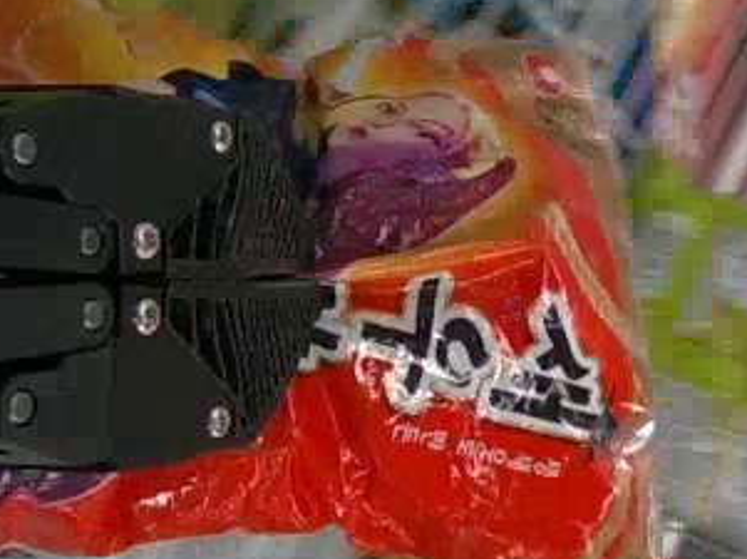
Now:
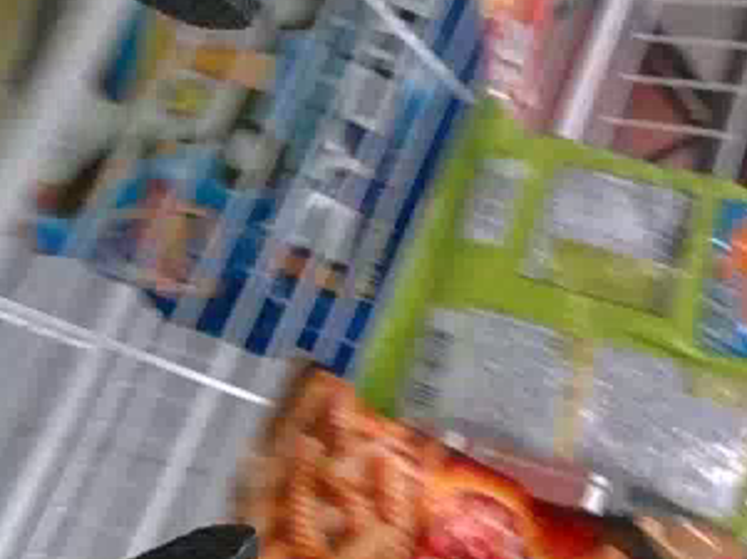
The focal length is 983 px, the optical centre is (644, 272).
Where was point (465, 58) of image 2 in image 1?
[639, 105]
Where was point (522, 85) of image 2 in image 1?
[687, 135]
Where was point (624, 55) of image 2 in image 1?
out of view
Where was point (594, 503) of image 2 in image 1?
out of view
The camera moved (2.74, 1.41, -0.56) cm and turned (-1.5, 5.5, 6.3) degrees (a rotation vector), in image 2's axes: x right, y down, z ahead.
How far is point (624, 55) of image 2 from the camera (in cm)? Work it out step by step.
Same point in image 1: out of view, so can't triangulate
Depth by eye: about 58.3 cm
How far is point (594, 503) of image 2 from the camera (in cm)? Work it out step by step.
Same point in image 1: out of view, so can't triangulate
Depth by eye: about 40.0 cm
